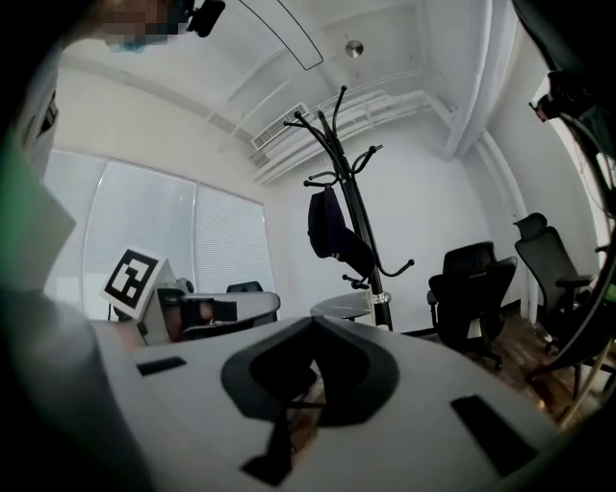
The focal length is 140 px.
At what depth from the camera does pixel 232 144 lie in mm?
2074

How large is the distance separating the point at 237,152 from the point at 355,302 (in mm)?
2881

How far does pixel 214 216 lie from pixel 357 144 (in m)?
2.255

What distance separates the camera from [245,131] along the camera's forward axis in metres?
1.968

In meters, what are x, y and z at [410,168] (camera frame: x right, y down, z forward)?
(1.241, -0.949, 1.500)

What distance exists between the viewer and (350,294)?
1.548 metres

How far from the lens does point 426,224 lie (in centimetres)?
138.4

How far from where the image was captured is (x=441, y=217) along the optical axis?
130.4 centimetres

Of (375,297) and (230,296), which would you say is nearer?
(230,296)

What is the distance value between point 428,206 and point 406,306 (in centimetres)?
117.4

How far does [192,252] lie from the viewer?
131.9cm

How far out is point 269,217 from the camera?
8.041 feet

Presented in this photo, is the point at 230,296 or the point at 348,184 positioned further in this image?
the point at 348,184

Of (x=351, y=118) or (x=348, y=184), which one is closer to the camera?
(x=348, y=184)

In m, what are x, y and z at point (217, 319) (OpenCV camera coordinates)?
(-0.090, 0.072, 0.115)

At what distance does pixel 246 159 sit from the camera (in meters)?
2.293

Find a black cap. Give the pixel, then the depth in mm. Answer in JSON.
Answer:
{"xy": [331, 231], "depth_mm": 371}

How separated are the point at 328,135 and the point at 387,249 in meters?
1.459
